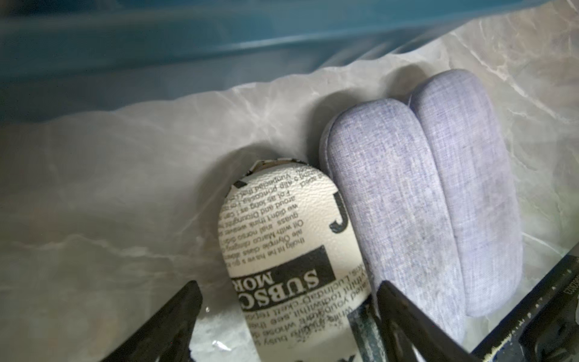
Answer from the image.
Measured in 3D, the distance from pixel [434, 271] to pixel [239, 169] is 0.12 meters.
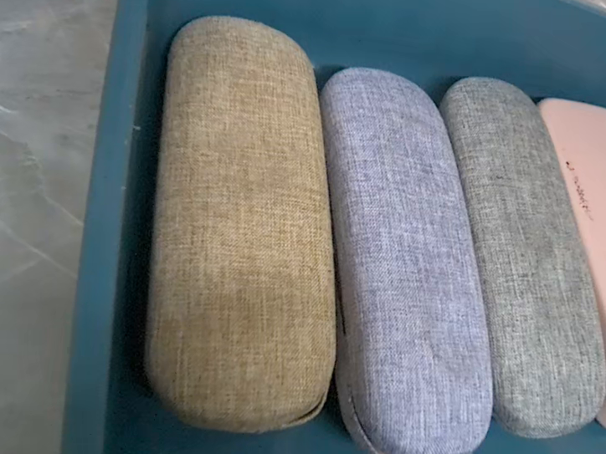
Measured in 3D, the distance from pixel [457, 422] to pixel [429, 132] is 0.12 meters.
